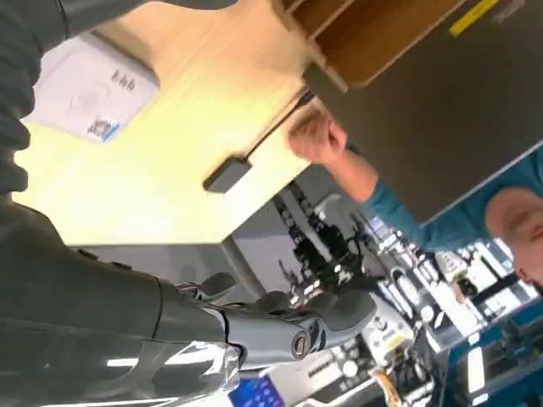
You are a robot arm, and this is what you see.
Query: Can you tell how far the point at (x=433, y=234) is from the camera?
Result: ~893 mm
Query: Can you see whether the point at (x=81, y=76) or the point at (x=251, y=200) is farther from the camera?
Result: The point at (x=251, y=200)
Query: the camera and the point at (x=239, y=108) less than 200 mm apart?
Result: No
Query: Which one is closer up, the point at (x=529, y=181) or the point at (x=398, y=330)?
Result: The point at (x=529, y=181)
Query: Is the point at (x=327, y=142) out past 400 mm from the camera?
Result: Yes
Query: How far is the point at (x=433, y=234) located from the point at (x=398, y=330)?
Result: ~1426 mm
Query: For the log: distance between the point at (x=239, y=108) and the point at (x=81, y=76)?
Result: ~221 mm
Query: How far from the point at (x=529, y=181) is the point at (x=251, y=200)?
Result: ~655 mm
